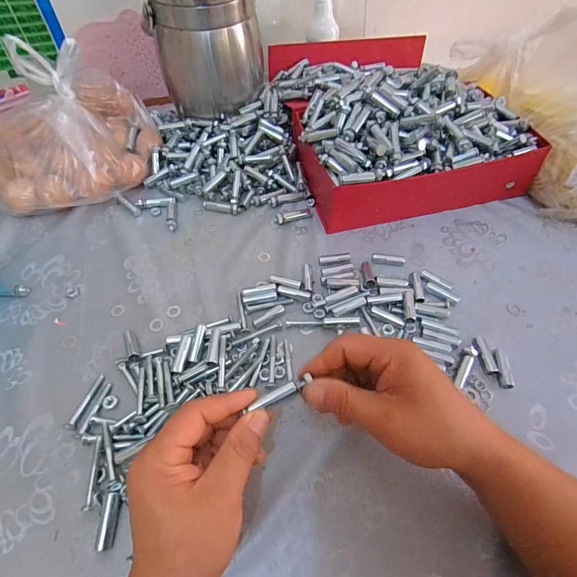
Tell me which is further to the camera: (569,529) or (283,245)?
(283,245)

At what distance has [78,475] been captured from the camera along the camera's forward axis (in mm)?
311

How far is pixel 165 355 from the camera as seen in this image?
369mm

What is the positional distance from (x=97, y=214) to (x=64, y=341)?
20.3 cm

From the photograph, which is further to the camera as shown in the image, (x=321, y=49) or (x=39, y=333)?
(x=321, y=49)

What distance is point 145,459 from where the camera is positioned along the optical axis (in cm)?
21.6

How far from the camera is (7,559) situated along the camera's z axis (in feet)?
0.916

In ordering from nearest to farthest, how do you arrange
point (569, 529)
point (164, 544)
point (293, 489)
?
point (164, 544)
point (569, 529)
point (293, 489)

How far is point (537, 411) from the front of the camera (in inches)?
13.46

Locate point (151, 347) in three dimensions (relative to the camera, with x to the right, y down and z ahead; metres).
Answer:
(-0.147, 0.063, 0.382)

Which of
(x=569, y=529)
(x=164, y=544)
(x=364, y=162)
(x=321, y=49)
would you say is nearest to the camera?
(x=164, y=544)

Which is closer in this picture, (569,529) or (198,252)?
(569,529)

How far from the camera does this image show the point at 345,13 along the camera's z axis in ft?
2.232

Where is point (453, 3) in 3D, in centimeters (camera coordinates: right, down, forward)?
(34.8, -60.0, 75.4)

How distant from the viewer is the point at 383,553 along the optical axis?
278 mm

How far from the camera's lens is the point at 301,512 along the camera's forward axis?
29.4cm

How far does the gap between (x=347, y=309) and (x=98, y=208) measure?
384 mm

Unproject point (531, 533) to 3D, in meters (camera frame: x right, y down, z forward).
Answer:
(0.164, 0.166, 0.241)

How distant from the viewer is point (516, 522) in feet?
0.804

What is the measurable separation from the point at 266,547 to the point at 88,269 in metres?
0.368

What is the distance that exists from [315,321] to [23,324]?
330mm

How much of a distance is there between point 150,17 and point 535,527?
2.291 ft

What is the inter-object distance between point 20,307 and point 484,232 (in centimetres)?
58.6
